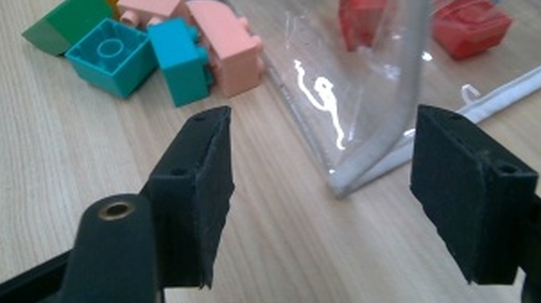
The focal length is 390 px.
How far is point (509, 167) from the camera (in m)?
0.071
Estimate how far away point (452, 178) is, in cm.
8.1
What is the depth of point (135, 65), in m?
0.203
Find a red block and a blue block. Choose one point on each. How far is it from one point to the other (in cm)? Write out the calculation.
Red block: at (470, 22), depth ≈ 22.0 cm
Blue block: at (111, 58), depth ≈ 20.1 cm
Difference across the image ≈ 19.6 cm
Depth difference = 22.0 − 20.1 = 1.9 cm
Distance = √(difference across the image² + depth difference²) = √(19.6² + 1.9²) = 19.7 cm
